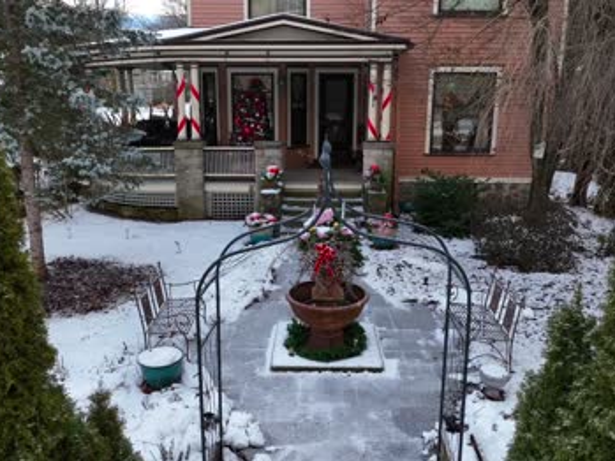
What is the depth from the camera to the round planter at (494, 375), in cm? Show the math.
Opposite edges: (479, 375), (510, 375)
Real size parallel to the image plane ≈ 32.3 cm
Apparent size = 510 − 479 = 31 px
Focal length ≈ 560 px
Distance from the camera = focal length × real size / apparent size = 560 × 32.3 / 31 = 583.5 cm
